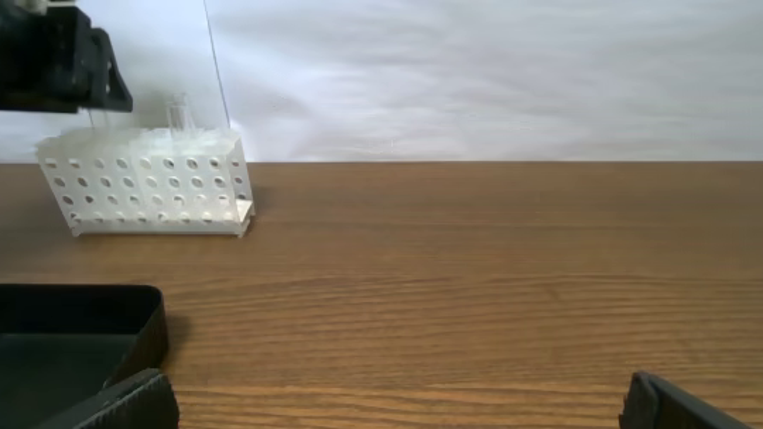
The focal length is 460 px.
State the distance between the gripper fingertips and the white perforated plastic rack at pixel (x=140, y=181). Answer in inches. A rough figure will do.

17

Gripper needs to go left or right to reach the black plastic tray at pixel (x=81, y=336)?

left

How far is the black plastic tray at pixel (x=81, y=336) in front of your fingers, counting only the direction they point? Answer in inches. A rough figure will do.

7

